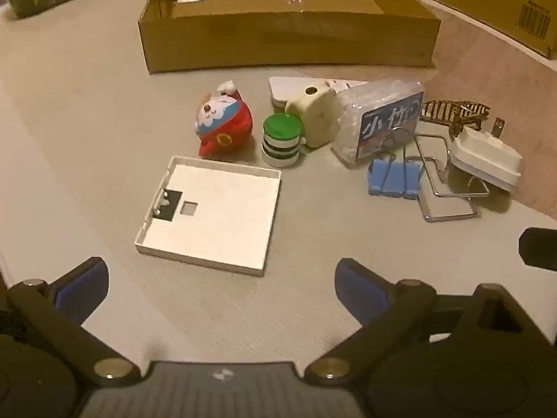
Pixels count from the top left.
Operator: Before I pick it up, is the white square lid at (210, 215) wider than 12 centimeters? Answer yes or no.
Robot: no
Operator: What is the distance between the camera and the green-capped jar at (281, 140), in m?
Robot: approximately 0.274 meters
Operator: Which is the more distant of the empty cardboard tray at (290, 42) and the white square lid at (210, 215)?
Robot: the empty cardboard tray
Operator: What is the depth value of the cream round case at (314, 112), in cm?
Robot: approximately 28.0 centimeters
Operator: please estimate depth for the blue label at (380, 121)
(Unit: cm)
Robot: approximately 26.5 centimeters
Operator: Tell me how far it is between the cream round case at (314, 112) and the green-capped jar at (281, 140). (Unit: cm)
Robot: approximately 3.6 centimeters
